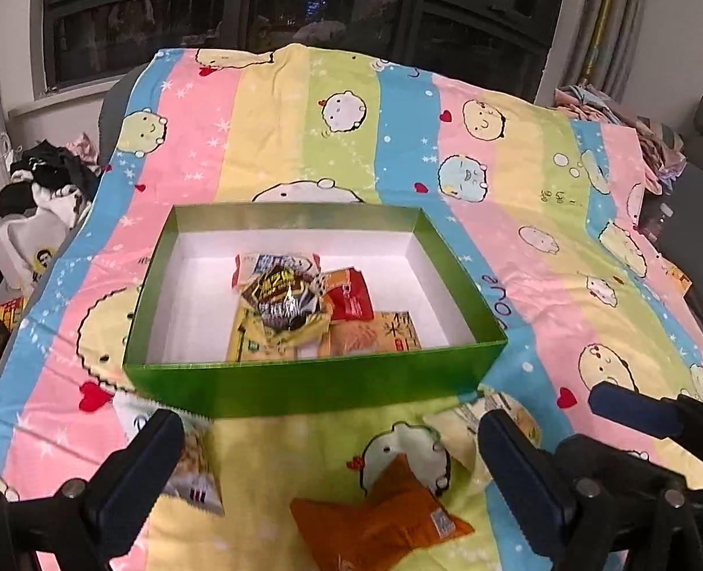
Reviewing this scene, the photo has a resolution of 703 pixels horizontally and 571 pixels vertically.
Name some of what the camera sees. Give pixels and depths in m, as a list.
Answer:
- soft striped cartoon bedspread (536, 235): 0.542 m
- orange crinkled foil snack packet (373, 529): 0.156 m

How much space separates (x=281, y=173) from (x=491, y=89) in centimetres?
129.7

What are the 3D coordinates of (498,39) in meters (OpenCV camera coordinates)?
(0.610, -1.023, 1.104)

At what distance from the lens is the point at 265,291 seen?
255 millimetres

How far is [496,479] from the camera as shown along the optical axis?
0.284 feet

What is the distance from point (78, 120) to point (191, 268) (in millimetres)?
950

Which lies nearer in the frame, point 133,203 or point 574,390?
point 574,390

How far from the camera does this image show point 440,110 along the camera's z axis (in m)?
0.581

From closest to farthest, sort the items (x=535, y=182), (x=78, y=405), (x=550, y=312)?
(x=78, y=405) < (x=550, y=312) < (x=535, y=182)

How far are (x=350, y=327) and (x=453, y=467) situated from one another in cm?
14.0

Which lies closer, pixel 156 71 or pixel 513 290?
pixel 513 290

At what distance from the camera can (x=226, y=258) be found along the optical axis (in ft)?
1.212

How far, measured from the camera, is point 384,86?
549 millimetres

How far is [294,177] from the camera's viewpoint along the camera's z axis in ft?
1.740

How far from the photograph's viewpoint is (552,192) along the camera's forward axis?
0.623 m

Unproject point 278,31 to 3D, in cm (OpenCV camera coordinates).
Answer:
(-23.2, -87.0, 95.5)

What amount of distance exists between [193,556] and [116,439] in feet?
0.335

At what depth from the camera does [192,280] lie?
1.108 feet
